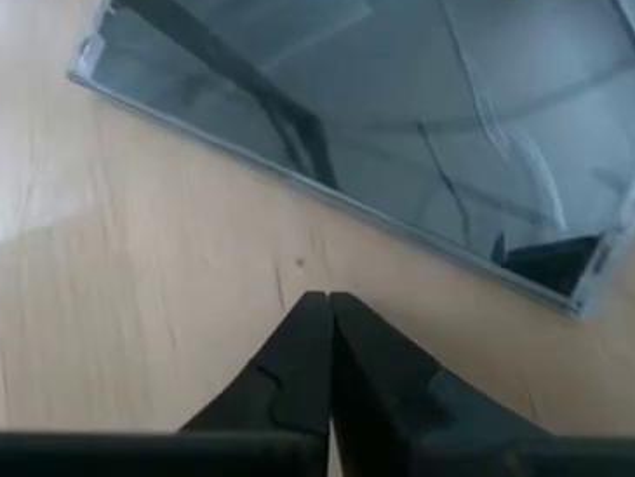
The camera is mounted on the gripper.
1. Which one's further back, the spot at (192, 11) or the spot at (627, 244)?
The spot at (192, 11).
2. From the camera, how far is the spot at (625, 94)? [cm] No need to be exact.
9 centimetres.
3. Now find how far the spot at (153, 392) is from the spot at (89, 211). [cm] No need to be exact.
5 centimetres.
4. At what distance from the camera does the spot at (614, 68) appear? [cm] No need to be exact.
9 centimetres.
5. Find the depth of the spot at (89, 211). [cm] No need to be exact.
13 centimetres.
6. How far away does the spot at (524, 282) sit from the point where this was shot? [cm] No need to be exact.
9 centimetres.
